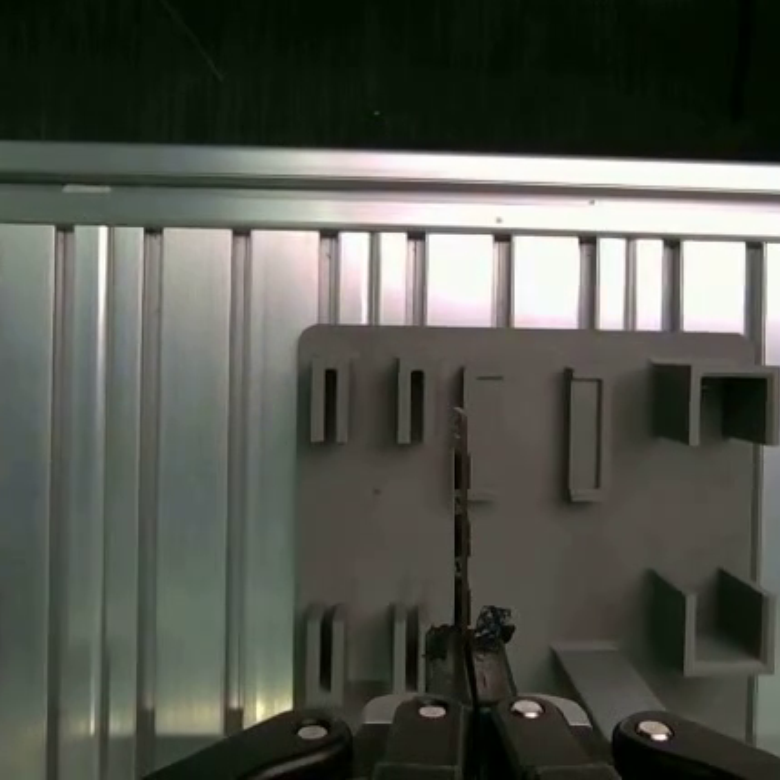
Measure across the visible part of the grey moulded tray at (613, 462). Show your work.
Actual size ≈ 20.7 cm
Edge pixels: (297, 523), (751, 533)
Apparent size = √((751 − 297)² + (533 − 523)²) = 454 px
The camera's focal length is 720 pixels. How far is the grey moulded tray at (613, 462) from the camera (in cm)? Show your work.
Depth = focal length × actual size / apparent size = 720 × 20.7 / 454 = 32.8 cm
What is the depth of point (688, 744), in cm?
10.3
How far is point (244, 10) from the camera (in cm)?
108.6
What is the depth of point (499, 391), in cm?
31.4
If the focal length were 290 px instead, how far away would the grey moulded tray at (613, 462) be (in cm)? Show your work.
Depth = focal length × actual size / apparent size = 290 × 20.7 / 454 = 13.2 cm
